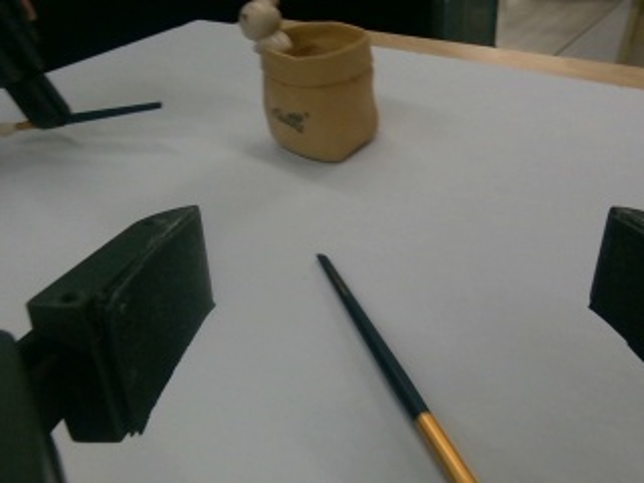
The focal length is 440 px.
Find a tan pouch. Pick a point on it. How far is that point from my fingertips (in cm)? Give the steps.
Where the fingertips would meet: at (412, 266), depth ≈ 11.2 cm
Tan pouch: at (316, 75), depth ≈ 27.2 cm
Ahead = object depth - fingertip depth = 27.2 - 11.2 = 16.0 cm
Right of the fingertips ≈ -4.6 cm
Down from the fingertips ≈ -11.0 cm
Total distance = √(ahead² + right² + down²) = √(16.0² + (-4.6)² + (-11.0)²) = 20.0 cm
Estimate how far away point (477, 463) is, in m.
0.154
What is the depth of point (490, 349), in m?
0.188
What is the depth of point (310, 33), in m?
0.319
